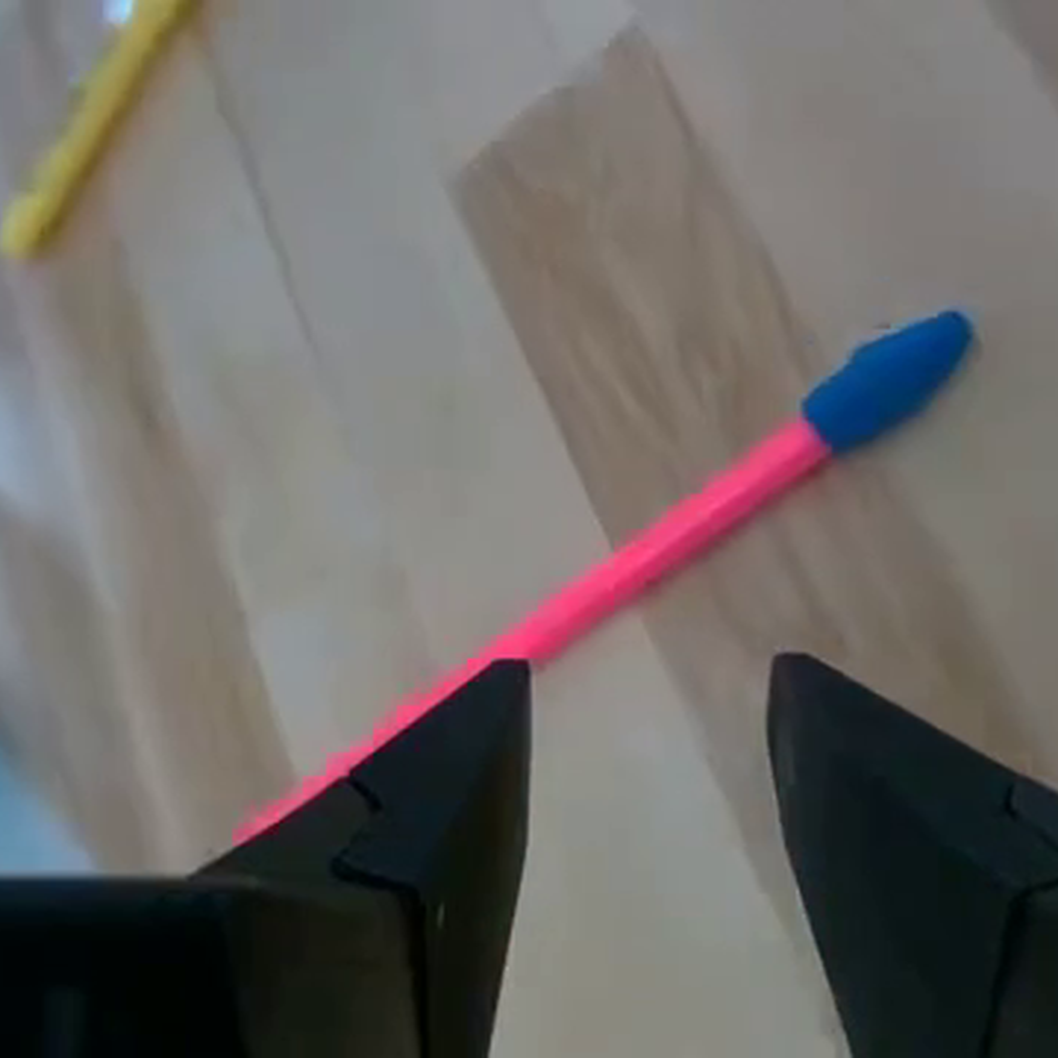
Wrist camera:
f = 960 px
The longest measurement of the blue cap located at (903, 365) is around 0.025 meters.
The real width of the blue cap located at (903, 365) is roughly 0.012 meters.
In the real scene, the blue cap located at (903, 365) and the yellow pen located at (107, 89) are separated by 0.209 meters, point to point.
